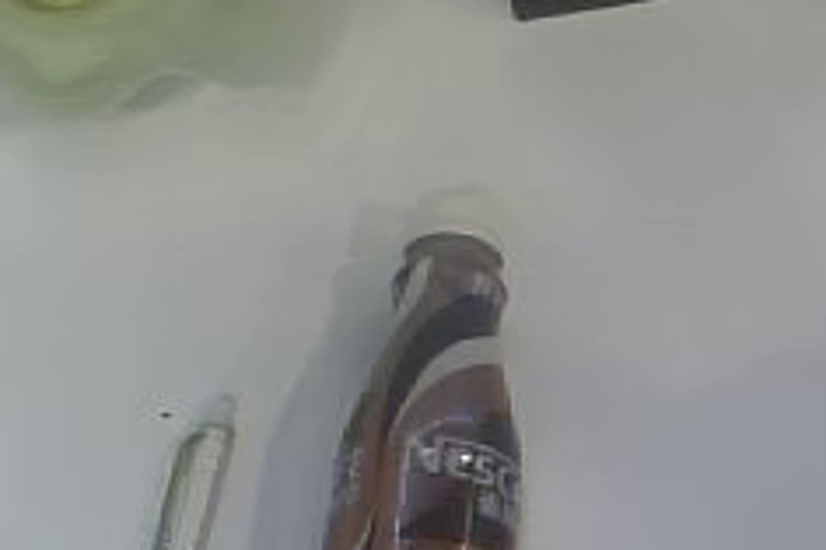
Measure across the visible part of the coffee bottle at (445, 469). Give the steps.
Real size ≈ 5.4 cm
Edges: (338, 461), (519, 476)
Size in pixels = √((519 - 338)² + (476 - 461)²) = 182 px
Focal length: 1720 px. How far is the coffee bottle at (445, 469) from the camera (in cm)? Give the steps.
Distance from the camera = focal length × real size / size in pixels = 1720 × 5.4 / 182 = 51.0 cm
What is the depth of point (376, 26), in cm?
63.1
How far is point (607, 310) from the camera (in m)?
0.596
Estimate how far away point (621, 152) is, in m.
0.625
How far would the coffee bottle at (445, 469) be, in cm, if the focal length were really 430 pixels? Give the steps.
Distance from the camera = focal length × real size / size in pixels = 430 × 5.4 / 182 = 12.8 cm
